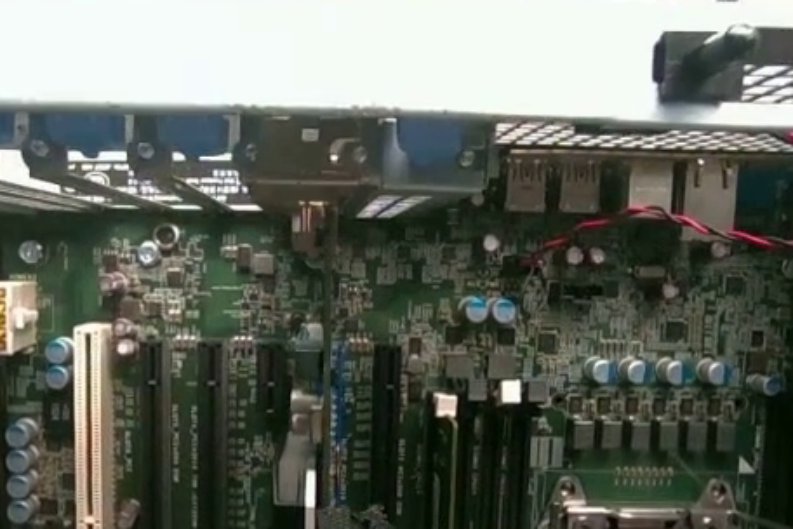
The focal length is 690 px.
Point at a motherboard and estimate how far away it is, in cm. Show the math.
Pixel: (524, 387)
Edges: (9, 388), (764, 411)
Size in pixels = √((764 - 9)² + (411 - 388)²) = 755 px
True size ≈ 27.3 cm
Depth = focal length × true size / size in pixels = 690 × 27.3 / 755 = 24.9 cm
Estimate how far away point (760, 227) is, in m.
0.242
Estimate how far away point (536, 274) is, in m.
0.238
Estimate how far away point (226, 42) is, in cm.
8.9
